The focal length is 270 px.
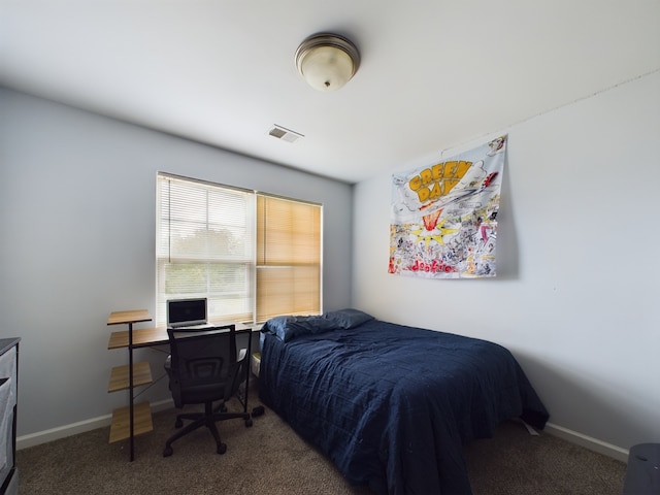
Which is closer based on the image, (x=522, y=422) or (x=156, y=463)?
(x=156, y=463)

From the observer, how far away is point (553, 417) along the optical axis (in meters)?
2.10

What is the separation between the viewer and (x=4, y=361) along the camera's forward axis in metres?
1.28

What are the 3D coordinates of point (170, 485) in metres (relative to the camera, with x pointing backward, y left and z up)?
(-1.58, 0.95, -1.41)

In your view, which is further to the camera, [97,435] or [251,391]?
[251,391]

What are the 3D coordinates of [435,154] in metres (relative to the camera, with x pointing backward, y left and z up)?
(-2.92, -1.16, 1.03)

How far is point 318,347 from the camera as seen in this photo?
2254 millimetres

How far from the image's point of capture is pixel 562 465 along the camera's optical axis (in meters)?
1.75

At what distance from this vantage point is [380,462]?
1437 mm

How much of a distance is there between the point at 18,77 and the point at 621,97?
4161 millimetres

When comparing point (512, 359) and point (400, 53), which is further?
point (512, 359)

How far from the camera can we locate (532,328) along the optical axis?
2213mm

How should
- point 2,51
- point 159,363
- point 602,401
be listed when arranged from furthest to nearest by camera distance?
point 159,363 → point 602,401 → point 2,51

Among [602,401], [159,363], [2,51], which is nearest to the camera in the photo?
[2,51]

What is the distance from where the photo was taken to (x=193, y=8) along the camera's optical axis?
133cm

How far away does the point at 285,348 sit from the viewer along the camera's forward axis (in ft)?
7.80

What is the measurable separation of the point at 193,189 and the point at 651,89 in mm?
3664

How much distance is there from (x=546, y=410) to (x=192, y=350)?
2.75 metres

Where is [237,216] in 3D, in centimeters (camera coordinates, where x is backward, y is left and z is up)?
(-298, 104, 35)

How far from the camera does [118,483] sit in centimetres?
159

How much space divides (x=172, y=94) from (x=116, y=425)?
2461 mm

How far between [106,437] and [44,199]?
1.87 m

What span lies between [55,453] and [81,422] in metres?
0.25
